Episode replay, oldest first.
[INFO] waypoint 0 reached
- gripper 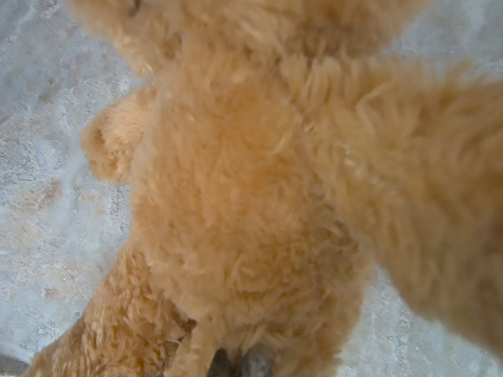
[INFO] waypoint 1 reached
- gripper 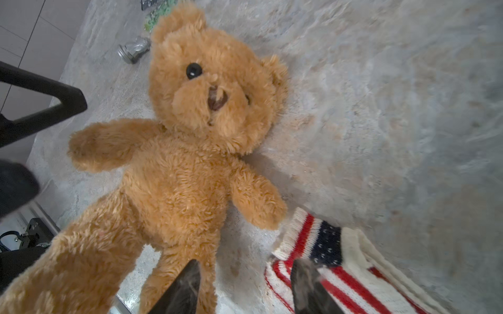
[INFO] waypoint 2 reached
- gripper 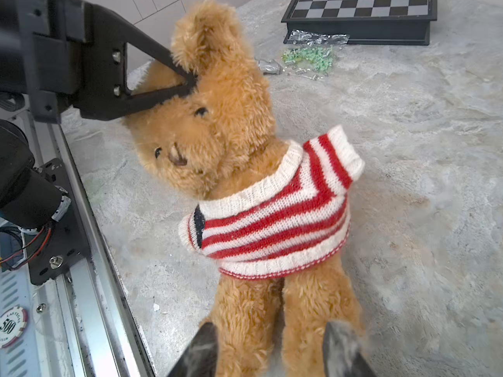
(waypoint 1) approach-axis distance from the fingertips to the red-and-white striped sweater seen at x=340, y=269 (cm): 4
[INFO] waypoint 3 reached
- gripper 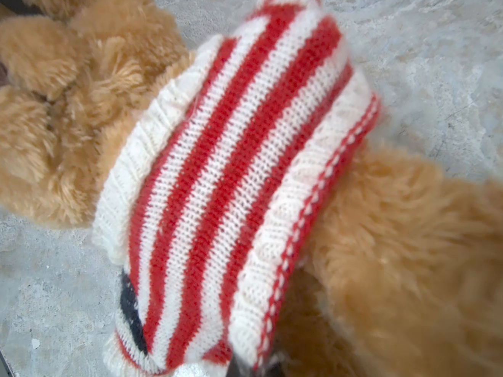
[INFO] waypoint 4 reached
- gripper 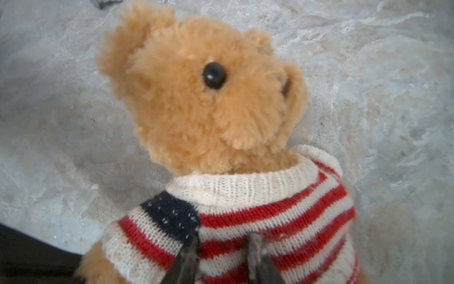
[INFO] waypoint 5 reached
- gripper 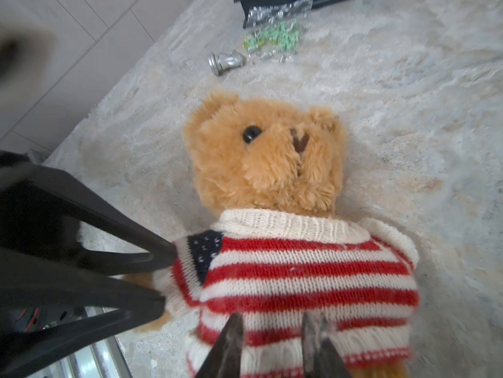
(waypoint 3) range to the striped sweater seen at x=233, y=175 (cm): 8
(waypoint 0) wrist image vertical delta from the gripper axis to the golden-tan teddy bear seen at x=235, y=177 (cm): 5 up
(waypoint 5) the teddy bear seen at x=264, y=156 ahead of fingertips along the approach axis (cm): 7
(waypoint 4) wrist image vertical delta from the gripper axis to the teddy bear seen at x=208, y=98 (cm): 7 up
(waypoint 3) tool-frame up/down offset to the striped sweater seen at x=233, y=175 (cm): 6 up
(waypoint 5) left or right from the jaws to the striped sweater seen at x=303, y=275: right
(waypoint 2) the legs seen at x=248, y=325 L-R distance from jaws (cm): 1 left
